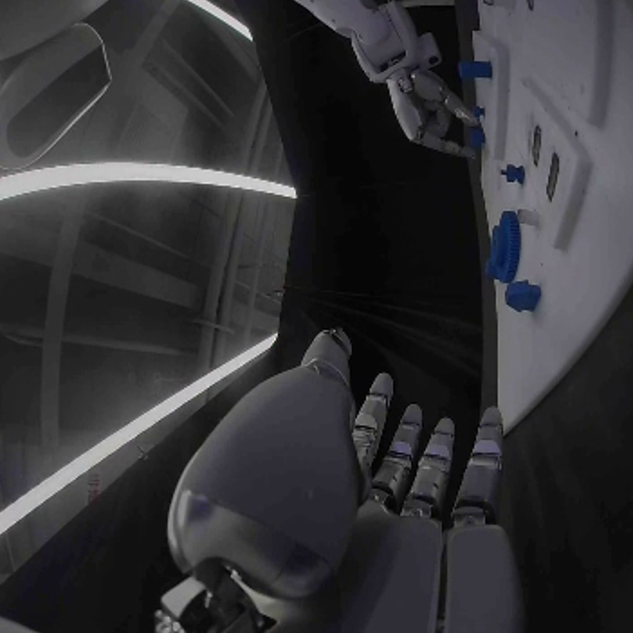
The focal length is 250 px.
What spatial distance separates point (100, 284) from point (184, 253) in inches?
36.00

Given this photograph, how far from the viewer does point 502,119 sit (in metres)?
0.161

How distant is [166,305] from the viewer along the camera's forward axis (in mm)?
2065

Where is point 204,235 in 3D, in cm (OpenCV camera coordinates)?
(-119.8, -72.2, 248.8)

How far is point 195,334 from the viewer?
235.2cm

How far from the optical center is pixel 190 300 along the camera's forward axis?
226.0cm

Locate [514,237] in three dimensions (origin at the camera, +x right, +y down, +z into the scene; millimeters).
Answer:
(150, -52, 151)

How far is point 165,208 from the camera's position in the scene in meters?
2.056

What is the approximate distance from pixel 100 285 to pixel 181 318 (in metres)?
0.823

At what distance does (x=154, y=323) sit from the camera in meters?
1.965

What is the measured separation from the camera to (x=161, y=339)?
2.028 m

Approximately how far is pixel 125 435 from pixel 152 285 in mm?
1178

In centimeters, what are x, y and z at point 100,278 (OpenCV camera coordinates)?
(-169.6, -28.8, 150.7)

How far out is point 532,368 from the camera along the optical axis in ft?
0.381

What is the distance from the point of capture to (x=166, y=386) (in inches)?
83.36
